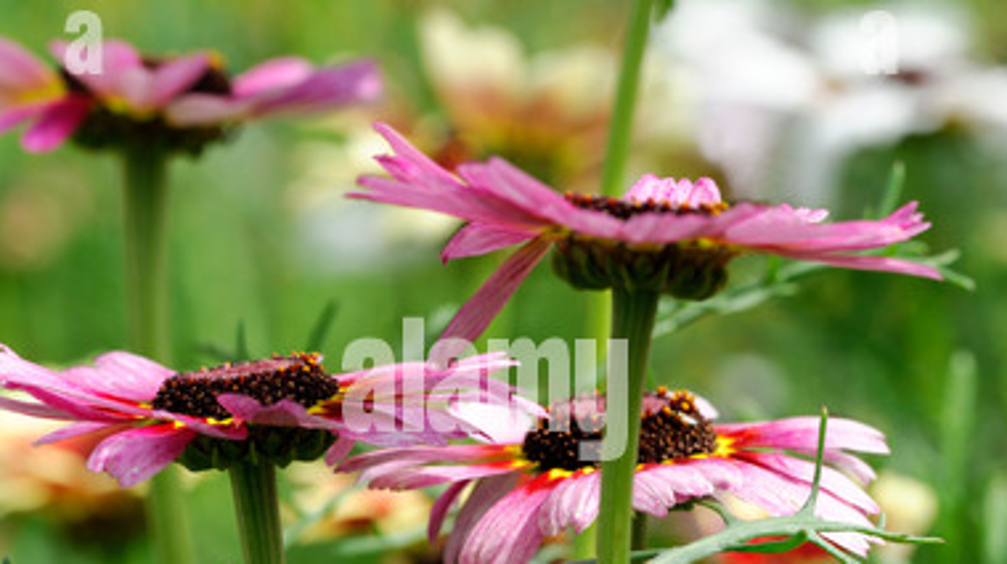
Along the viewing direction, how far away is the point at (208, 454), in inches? 9.4 inches
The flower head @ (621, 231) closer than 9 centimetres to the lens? no
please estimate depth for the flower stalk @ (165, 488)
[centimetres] 34.6 centimetres
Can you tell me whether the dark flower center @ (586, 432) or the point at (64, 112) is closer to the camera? the dark flower center @ (586, 432)
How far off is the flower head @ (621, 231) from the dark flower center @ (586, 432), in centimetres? 4.0 centimetres
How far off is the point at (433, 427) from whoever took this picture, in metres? 0.228 metres
